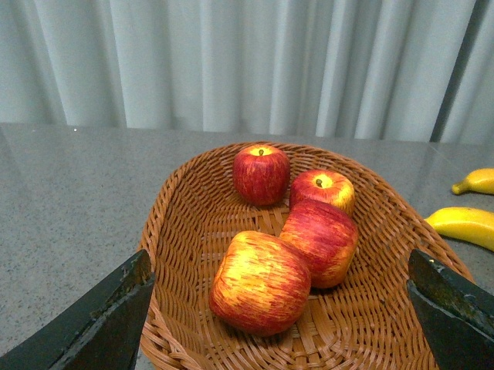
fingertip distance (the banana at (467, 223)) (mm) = 335
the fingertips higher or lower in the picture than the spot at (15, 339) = higher
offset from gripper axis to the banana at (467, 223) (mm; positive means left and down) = [-236, 133]
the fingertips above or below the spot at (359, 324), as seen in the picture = above
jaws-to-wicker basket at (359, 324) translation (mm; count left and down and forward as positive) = [-79, 140, 76]
